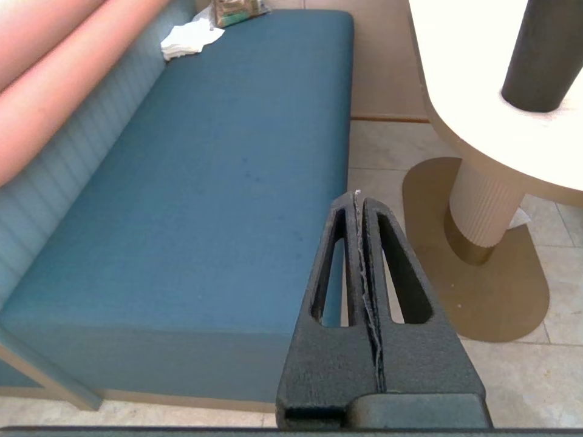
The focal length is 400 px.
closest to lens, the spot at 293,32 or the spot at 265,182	The spot at 265,182.
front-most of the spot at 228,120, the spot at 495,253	The spot at 228,120.
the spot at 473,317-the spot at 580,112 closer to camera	The spot at 580,112.
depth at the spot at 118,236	69.7 centimeters.
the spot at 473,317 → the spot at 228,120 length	82.6 centimeters.
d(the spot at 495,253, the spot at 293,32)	92.7 centimeters.
